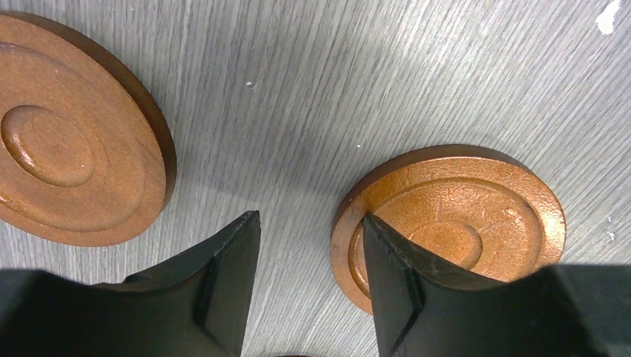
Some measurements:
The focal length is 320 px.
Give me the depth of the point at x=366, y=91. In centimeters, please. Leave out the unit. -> 12.9
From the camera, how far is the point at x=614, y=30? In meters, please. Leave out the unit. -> 0.113
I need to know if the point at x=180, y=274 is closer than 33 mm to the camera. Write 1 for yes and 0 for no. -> 0
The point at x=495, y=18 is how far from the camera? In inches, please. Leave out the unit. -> 4.5
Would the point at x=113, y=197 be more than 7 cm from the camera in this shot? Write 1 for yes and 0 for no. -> 1
